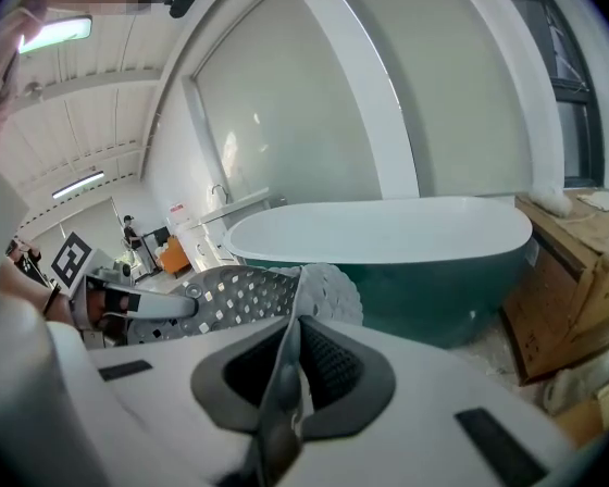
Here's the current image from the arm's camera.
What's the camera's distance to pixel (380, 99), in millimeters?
approx. 650 millimeters

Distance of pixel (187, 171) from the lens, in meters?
approx. 1.764 meters

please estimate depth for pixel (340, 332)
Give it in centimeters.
approx. 8.6 centimeters

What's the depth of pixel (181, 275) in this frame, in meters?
approx. 2.649 meters

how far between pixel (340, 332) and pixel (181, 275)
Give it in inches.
approx. 138.7 inches

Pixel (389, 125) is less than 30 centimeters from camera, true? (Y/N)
N

